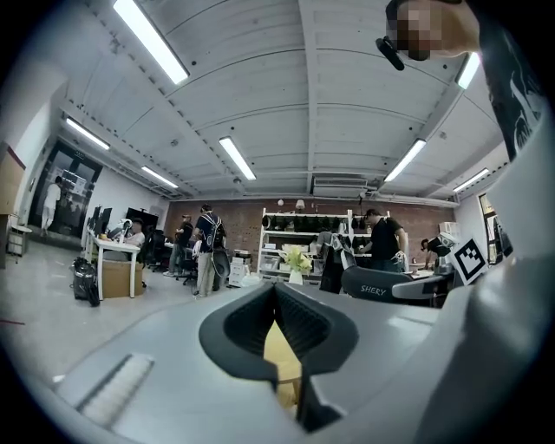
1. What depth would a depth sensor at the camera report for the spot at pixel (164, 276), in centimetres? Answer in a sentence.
I'd say 276 cm.
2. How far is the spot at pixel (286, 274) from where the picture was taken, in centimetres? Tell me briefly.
290 cm or so.
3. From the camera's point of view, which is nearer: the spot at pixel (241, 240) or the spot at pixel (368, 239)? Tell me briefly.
The spot at pixel (368, 239), it seems.
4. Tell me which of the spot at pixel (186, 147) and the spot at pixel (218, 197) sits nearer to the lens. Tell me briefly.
The spot at pixel (186, 147), I think.
